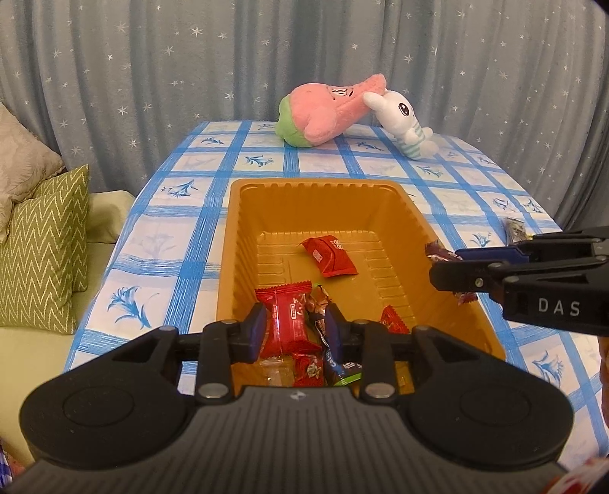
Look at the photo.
object length the flat red pouch:
2.1 inches
the flat red pouch depth (from camera):
12.1 inches
the ribbed orange plastic tray depth estimate:
12.2 inches
the flat red pouch aperture needed:
1.4 inches
true distance the ribbed orange plastic tray seen at (411, 212) to the flat red pouch seen at (330, 255):
4.3 inches
